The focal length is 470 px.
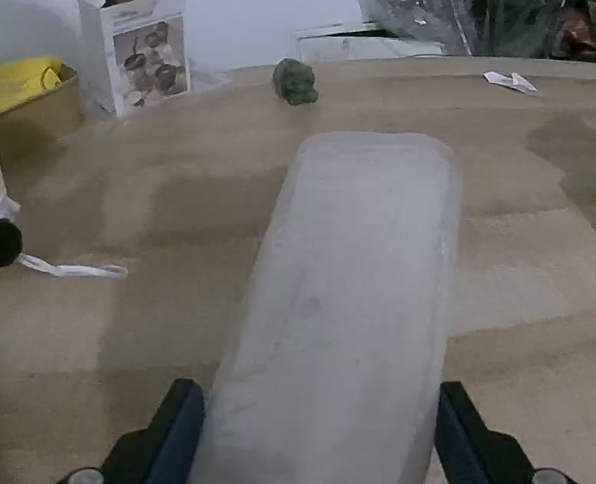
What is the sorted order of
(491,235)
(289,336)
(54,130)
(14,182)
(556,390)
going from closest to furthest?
(289,336) → (556,390) → (491,235) → (14,182) → (54,130)

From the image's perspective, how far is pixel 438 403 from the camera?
10.5 cm

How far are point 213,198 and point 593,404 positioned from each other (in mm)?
277

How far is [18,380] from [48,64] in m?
0.373

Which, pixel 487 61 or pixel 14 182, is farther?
pixel 487 61

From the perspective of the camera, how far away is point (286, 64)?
466mm

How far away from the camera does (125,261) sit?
287mm

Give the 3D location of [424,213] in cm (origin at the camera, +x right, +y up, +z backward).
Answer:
(4.0, 0.9, -14.5)

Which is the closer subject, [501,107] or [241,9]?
[501,107]

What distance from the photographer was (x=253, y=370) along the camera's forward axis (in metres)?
0.121

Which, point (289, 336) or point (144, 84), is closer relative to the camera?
point (289, 336)

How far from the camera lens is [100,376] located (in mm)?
219

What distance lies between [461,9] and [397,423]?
0.758 m

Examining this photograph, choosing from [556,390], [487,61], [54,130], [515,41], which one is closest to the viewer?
[556,390]

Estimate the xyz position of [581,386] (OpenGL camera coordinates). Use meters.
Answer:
(0.141, -0.071, -0.195)

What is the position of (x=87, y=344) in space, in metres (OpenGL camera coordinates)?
(-0.116, -0.055, -0.235)

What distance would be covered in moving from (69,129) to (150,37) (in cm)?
12.9

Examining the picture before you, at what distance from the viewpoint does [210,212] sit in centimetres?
32.2

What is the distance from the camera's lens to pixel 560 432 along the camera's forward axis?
0.587 ft

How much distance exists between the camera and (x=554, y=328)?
0.738 feet

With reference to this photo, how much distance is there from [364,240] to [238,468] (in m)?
0.076

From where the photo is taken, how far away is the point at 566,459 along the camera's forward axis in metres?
0.168

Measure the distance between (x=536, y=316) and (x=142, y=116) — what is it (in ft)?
1.336
